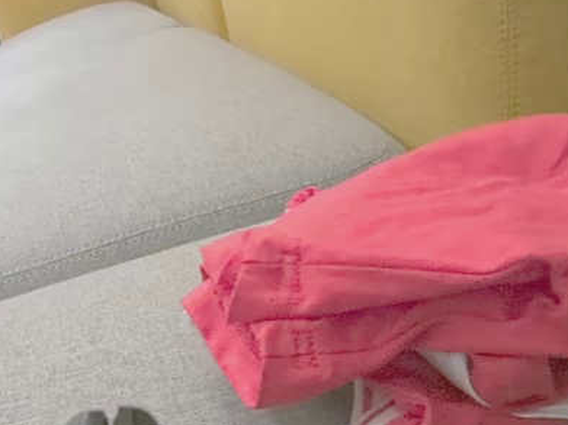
Prompt: How far does the camera sit from point (67, 83)? No need to be exact. Reply in plain English.
Response: Estimated at 114 centimeters.

Prompt: Point (355, 360) is how far from the camera? No need to be exact. Reply in plain English.
Response: About 22 centimeters.

Prompt: Is point (358, 193) less than 10 centimeters from the camera? Reply YES or NO.
Response: NO.

Prompt: Could you work out the distance between point (358, 193) and point (355, 360)? No need to be exact. Reply in plain English.
Response: My estimate is 9 centimeters.

